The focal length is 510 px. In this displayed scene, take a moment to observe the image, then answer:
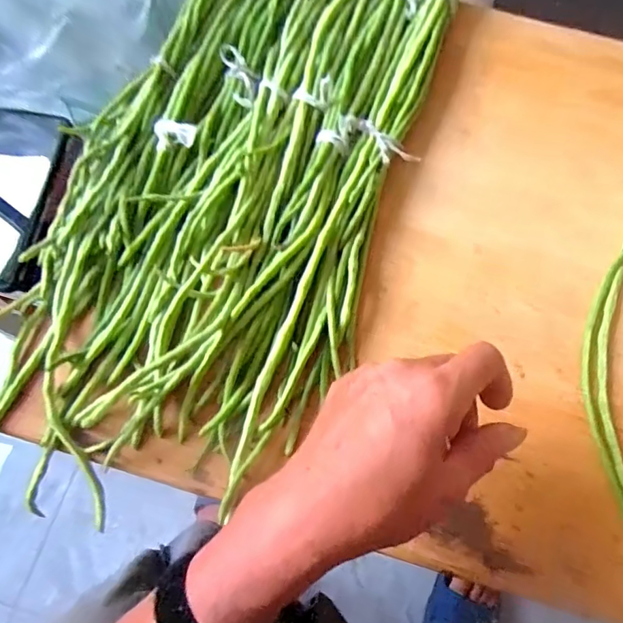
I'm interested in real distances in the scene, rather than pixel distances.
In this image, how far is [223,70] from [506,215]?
0.896ft

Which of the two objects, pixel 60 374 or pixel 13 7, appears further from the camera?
pixel 13 7

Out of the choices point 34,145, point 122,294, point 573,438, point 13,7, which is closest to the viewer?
point 573,438

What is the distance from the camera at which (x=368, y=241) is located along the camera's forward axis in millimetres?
425

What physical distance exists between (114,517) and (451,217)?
71.5 cm

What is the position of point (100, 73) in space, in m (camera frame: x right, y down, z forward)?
(-0.196, -0.220, 0.528)

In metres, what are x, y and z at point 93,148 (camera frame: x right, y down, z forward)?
(-0.173, -0.128, 0.444)

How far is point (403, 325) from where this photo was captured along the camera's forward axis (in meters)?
0.41

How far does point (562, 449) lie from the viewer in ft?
1.21

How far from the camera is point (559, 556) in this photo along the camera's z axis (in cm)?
33.9

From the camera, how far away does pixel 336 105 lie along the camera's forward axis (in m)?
0.45

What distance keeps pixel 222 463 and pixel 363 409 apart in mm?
166

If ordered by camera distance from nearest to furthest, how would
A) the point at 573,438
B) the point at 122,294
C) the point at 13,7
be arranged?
1. the point at 573,438
2. the point at 122,294
3. the point at 13,7

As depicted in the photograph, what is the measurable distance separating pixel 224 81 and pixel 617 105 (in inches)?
13.48

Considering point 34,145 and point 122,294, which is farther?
point 34,145

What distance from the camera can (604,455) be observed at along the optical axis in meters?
0.36

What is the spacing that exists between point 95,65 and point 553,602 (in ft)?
1.96

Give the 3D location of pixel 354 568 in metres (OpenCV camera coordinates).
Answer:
(0.063, 0.375, 0.706)

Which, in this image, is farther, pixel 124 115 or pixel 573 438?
pixel 124 115

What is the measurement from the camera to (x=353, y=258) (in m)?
0.41

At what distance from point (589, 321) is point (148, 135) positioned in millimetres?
389

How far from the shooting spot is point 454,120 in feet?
1.55

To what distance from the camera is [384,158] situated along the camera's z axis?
43.2cm
